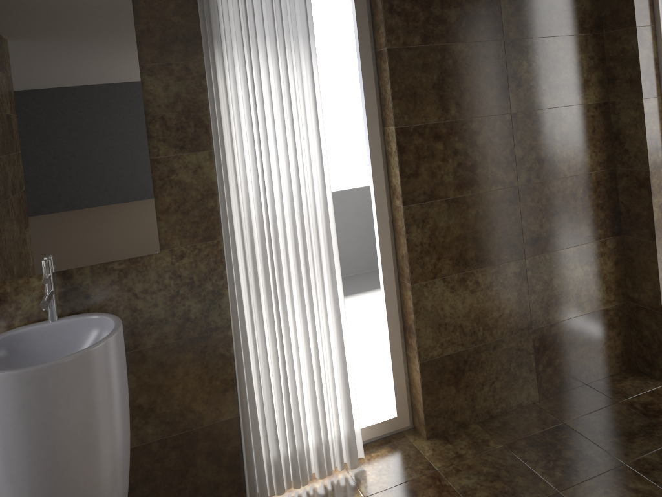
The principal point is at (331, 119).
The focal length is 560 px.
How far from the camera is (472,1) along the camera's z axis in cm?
265

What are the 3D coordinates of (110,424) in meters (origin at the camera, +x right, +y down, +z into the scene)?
(-0.69, 0.95, 1.74)

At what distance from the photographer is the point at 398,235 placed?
2.58 meters

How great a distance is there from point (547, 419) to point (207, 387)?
1587 mm

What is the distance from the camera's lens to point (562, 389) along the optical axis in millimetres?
2809

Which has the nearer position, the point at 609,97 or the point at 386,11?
the point at 386,11

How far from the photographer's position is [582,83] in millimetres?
2881

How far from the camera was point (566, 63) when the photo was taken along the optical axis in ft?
9.34

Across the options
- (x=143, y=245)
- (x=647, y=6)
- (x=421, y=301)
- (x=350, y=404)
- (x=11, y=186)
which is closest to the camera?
(x=11, y=186)

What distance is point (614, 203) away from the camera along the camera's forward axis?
2.95 metres

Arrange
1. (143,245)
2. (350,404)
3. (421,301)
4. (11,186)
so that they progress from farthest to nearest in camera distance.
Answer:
(421,301) > (350,404) > (143,245) > (11,186)

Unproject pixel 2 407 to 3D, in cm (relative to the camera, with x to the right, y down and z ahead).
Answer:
(-93, 82, 159)

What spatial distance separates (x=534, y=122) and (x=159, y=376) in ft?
6.66

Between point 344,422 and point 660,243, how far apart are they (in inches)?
69.6

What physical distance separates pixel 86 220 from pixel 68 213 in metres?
0.06

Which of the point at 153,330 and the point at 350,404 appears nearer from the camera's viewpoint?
the point at 153,330

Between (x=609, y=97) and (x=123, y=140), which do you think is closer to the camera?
(x=123, y=140)

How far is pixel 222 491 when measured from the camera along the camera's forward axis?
7.26 feet

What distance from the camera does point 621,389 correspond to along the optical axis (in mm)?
2779

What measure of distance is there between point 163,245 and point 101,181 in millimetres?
336

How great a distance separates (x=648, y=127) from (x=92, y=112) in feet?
8.36

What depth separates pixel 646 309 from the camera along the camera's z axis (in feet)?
9.41

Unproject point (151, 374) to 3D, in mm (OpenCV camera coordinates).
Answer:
(-683, 968, 2128)
